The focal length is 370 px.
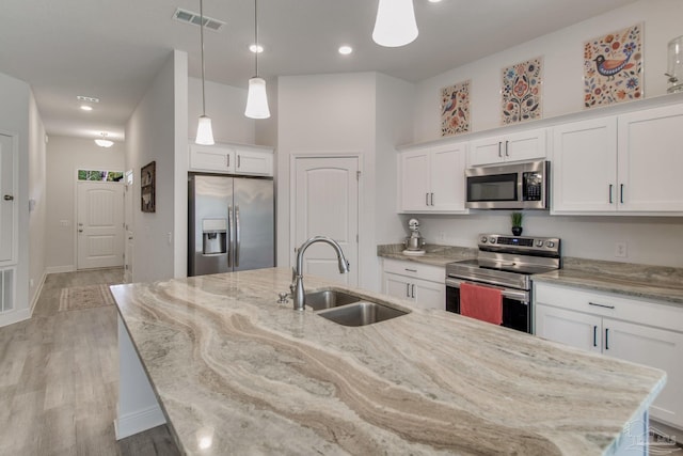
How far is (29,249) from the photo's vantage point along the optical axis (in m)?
4.59

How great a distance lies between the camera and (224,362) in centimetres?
109

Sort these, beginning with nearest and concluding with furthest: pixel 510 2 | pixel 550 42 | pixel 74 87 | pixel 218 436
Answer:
pixel 218 436 < pixel 510 2 < pixel 550 42 < pixel 74 87

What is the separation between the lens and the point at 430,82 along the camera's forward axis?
419 cm

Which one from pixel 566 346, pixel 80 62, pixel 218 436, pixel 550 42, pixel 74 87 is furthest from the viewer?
pixel 74 87

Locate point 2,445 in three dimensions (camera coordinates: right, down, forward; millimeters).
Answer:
(-1916, 1231, 2070)

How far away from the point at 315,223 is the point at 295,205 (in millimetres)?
298

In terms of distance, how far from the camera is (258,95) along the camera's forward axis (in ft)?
6.65

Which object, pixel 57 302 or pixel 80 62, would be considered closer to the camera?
pixel 80 62

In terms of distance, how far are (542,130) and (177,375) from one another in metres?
3.04

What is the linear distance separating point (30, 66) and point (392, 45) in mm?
4540

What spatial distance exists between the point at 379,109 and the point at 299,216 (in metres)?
1.45

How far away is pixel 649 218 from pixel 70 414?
4.17 metres

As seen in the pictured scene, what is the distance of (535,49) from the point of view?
3.27 meters

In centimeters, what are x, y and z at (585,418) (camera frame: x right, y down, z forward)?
(53, 41, 80)

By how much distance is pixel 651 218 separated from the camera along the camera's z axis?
2609 mm

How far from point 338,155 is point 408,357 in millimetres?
3085

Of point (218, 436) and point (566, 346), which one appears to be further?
point (566, 346)

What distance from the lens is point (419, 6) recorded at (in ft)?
8.88

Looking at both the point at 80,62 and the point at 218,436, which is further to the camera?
the point at 80,62

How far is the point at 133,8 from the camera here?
275 cm

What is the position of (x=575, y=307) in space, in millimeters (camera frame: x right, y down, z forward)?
(1577, 532, 2465)

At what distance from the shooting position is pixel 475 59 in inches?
145
